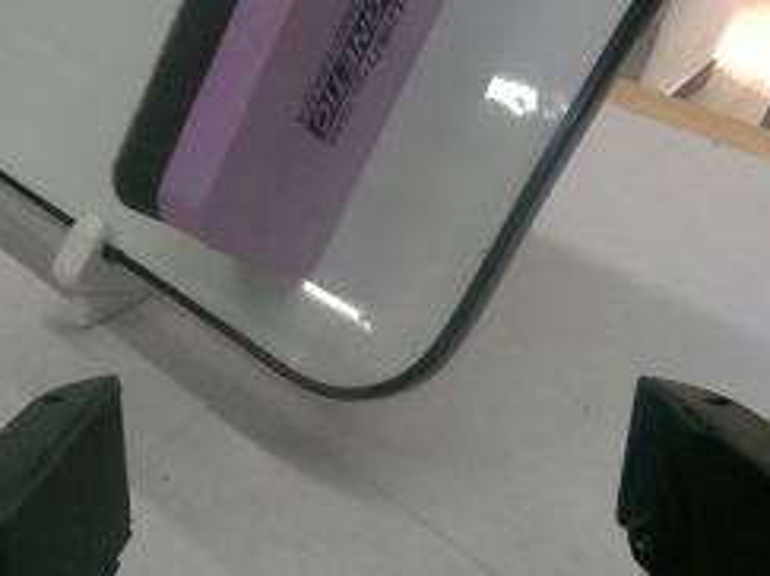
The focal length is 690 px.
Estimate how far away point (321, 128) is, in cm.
15.0
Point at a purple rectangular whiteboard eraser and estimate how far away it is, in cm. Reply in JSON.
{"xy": [242, 172], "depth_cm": 13.8}
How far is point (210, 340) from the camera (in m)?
0.223
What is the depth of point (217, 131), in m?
0.133
